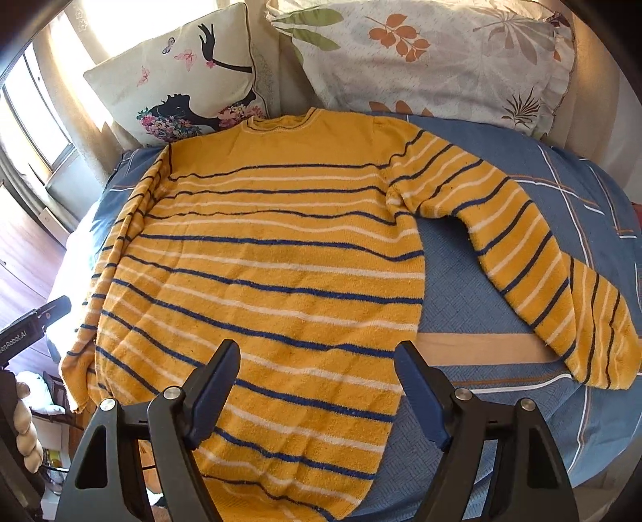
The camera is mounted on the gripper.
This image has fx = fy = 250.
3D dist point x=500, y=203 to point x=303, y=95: 409 millimeters.
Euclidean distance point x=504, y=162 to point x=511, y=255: 159 millimeters.
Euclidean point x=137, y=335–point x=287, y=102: 485 millimeters.
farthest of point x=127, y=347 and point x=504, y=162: Point x=504, y=162.
